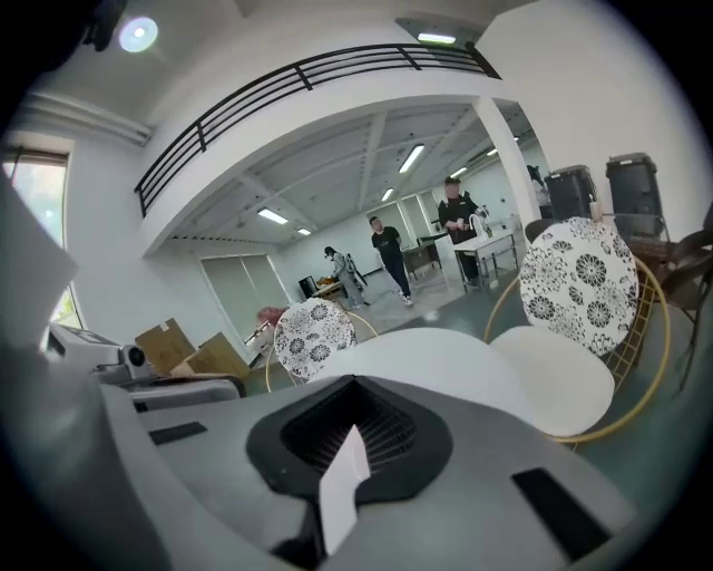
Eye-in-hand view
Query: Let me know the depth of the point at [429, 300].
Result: About 100.6 in.
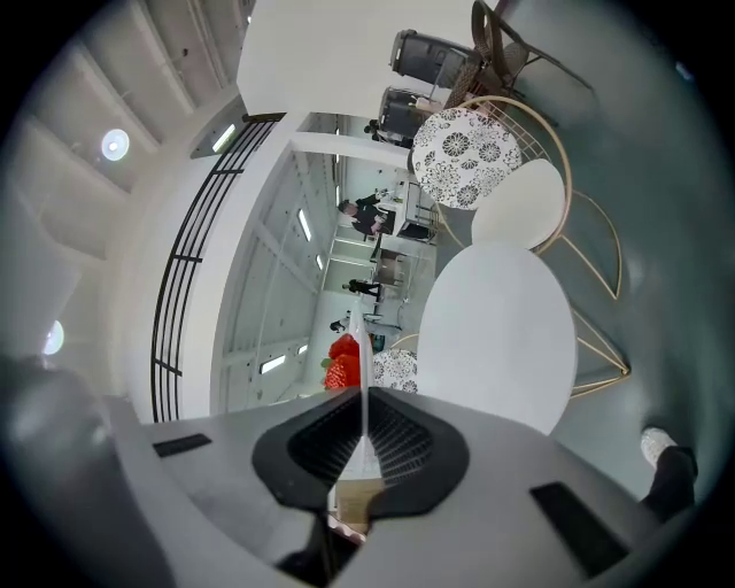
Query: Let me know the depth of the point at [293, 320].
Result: About 156.3 in.
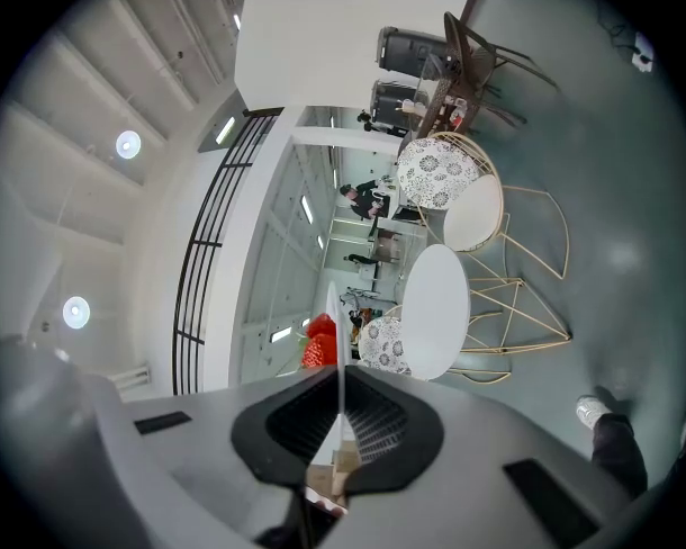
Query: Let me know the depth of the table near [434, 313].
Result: About 21.2 in.
